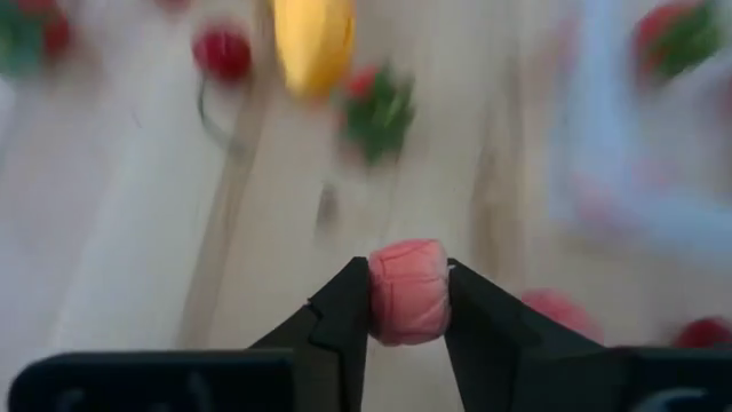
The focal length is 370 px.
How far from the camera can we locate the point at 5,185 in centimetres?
15.4

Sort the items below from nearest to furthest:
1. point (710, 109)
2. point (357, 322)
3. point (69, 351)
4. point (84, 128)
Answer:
point (357, 322) < point (69, 351) < point (84, 128) < point (710, 109)

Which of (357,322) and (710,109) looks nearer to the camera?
(357,322)

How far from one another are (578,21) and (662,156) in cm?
8.9

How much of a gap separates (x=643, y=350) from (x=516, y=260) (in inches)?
4.93

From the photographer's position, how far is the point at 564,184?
171mm

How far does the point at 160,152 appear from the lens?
0.537ft

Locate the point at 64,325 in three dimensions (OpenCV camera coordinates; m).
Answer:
(-0.114, 0.043, 0.137)

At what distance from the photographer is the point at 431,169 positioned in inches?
6.66

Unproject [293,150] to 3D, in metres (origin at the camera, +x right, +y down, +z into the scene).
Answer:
(-0.034, -0.027, 0.168)

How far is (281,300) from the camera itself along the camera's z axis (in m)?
0.15

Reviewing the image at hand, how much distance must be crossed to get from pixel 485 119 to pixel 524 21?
0.237 feet

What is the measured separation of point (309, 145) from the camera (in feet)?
0.56

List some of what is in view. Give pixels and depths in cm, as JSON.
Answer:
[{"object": "small pink round berry", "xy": [407, 291], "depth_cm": 9.2}]

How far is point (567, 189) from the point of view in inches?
6.69

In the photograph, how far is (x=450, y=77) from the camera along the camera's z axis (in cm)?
18.8

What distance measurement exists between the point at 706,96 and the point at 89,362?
0.882 feet

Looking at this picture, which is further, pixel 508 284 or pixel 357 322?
pixel 508 284
